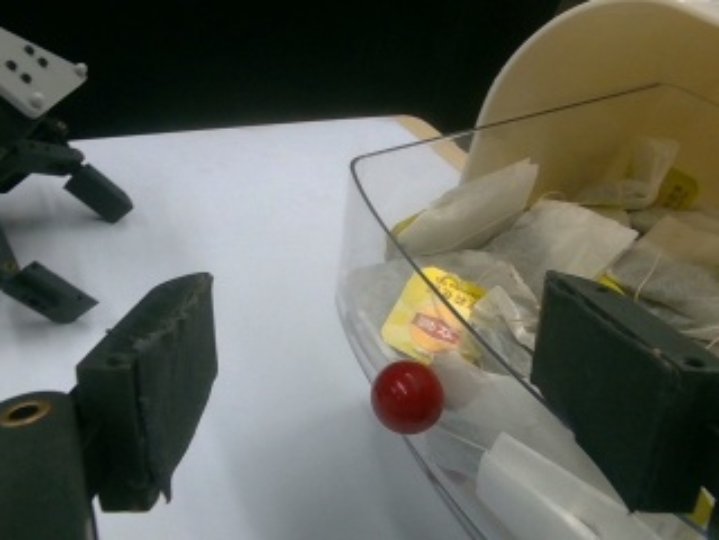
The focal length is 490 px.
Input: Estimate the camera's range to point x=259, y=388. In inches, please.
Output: 10.2 inches
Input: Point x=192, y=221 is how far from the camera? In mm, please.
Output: 348 millimetres
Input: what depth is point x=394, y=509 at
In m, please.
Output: 0.227 metres
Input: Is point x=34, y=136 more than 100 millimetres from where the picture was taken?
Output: yes
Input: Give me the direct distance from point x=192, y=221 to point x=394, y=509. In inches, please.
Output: 9.3 inches
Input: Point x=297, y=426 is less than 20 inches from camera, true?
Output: yes
